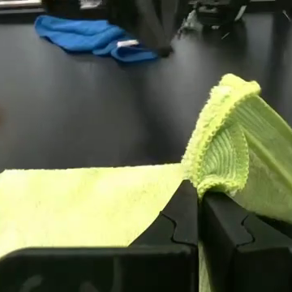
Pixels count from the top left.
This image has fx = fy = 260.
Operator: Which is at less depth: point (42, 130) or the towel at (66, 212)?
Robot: Going with the towel at (66, 212).
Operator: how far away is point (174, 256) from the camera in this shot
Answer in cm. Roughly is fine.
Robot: Looks like 3 cm.
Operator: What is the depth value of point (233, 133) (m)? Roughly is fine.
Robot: Its depth is about 0.10 m.
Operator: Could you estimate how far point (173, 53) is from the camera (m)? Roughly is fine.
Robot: The camera is 0.42 m from point (173, 53).
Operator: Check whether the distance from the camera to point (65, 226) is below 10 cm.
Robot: no
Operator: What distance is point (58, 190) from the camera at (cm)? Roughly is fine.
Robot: Estimated at 23 cm.
